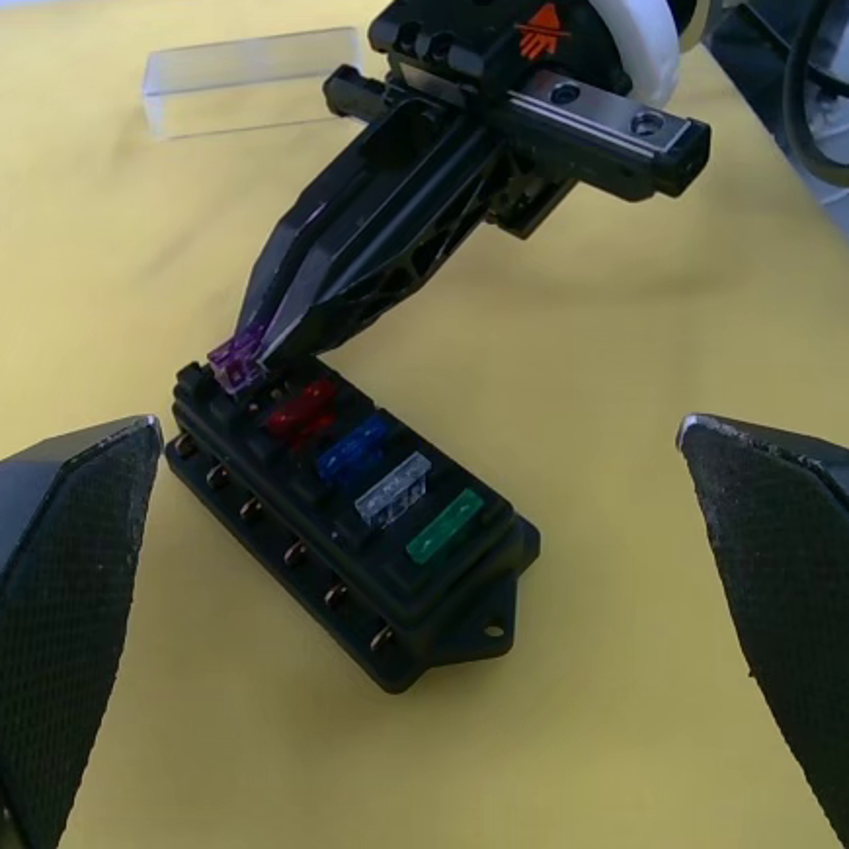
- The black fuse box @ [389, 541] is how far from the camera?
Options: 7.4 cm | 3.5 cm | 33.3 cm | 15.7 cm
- 15.7 cm
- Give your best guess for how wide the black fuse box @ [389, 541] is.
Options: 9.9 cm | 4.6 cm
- 4.6 cm
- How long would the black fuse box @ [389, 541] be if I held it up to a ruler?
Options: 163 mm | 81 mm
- 81 mm
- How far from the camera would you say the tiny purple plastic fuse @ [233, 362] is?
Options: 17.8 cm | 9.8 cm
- 17.8 cm
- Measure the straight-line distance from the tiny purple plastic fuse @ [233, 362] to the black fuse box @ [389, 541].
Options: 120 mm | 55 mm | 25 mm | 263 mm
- 55 mm
